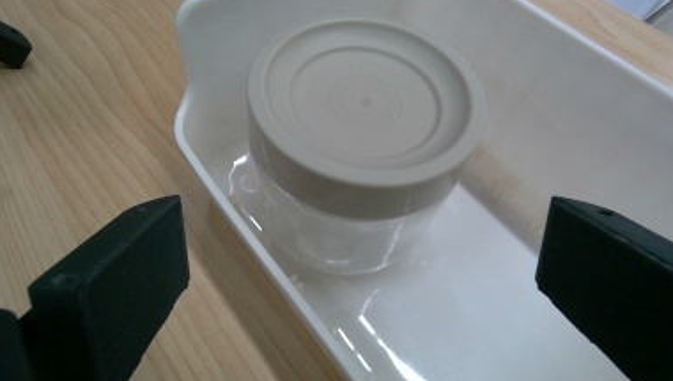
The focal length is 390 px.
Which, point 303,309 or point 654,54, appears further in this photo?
point 654,54

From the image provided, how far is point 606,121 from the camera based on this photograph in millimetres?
158

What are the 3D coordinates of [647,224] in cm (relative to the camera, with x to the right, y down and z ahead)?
(12.9, 1.4, 16.2)

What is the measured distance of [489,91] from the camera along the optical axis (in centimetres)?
19.2

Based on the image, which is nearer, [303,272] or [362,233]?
[362,233]

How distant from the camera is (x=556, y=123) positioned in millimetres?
173

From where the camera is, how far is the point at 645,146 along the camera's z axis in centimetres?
15.1

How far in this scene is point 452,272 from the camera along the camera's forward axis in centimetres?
19.0

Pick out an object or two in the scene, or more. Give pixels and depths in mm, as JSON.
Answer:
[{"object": "beige lid", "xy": [363, 101], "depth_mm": 132}, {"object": "white tray", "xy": [220, 31], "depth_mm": 154}, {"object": "jar", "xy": [363, 146], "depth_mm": 121}]

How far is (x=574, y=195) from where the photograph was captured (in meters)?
0.180

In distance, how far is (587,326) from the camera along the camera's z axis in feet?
0.261

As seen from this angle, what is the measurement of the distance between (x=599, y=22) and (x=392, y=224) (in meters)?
0.330

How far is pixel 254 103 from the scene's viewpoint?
0.119m

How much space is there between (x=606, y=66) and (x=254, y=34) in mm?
143

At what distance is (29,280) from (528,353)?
227mm

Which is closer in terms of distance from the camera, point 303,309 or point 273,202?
point 303,309

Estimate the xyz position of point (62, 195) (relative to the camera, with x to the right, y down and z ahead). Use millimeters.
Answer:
(-140, 3, 192)

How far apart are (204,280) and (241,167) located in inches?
2.53
